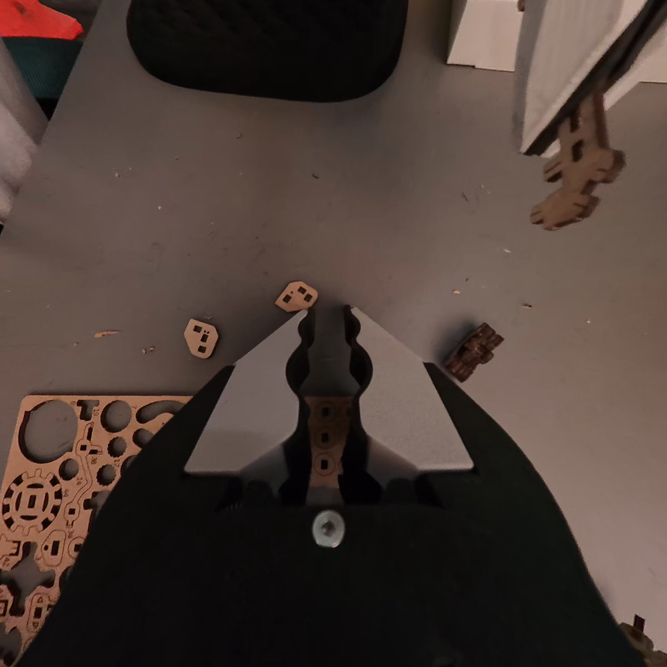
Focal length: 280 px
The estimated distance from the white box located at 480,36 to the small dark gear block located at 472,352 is 19.4 cm.
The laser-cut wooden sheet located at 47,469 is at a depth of 14.0 cm.
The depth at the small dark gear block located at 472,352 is 13.5 cm.
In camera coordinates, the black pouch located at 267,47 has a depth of 17.3 cm.
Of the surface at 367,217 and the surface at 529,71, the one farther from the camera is the surface at 367,217.
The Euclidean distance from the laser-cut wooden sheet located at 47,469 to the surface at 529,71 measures 23.9 cm.
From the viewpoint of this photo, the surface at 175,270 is 16.4 cm away.
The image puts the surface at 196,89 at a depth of 19.0 cm.
